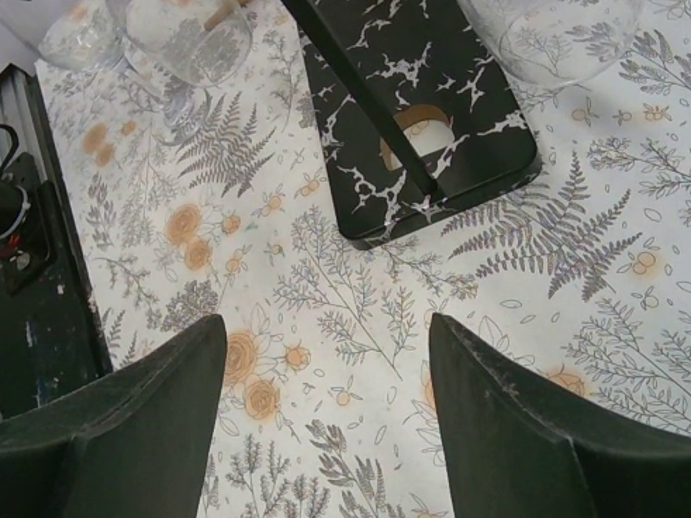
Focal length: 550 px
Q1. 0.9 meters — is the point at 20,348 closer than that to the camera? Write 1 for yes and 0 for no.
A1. 1

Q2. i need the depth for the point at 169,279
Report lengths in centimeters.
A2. 47.3

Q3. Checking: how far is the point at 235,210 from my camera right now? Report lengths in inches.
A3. 18.4

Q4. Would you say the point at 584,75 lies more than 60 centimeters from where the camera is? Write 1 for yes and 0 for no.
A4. 0

